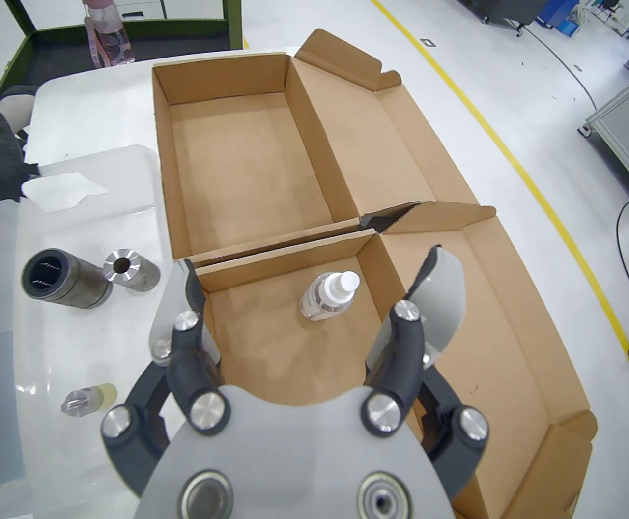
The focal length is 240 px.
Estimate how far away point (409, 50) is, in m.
1.68
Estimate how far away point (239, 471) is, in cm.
4.7
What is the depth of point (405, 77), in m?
1.52
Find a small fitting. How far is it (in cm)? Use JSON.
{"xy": [89, 398], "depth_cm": 20.3}
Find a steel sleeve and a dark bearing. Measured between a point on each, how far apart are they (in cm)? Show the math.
Steel sleeve: at (130, 271), depth ≈ 24.3 cm
Dark bearing: at (64, 282), depth ≈ 21.2 cm
Offset across the image ≈ 4.6 cm
Depth offset = 24.3 − 21.2 = 3.1 cm
Straight-line distance = √(offset across the image² + depth offset²) = √(4.6² + 3.1²) = 5.5 cm
